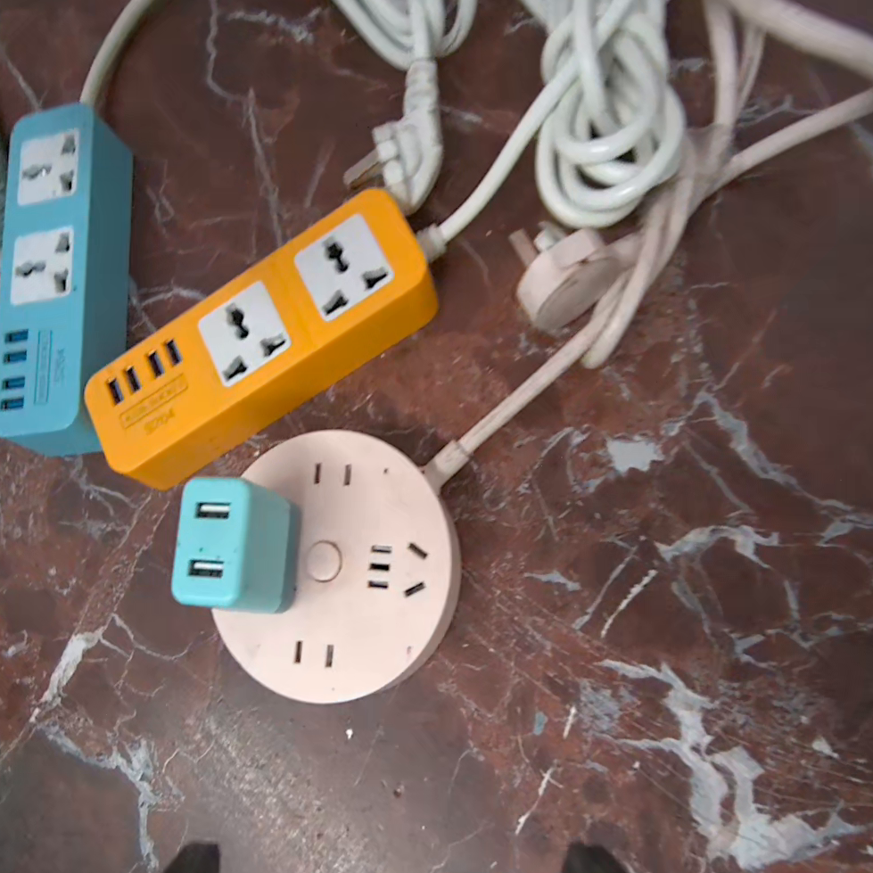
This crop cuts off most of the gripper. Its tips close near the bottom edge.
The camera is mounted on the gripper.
> Along the gripper's pointing direction, how far is the fingertip plane from the teal plug? (Unit: centimeters)
10.5
> I want to know the distance between the gripper fingertips and the round socket at column 365, row 621. (Unit: centimeters)
13.5
> Left or right of the claw is the teal plug?
left
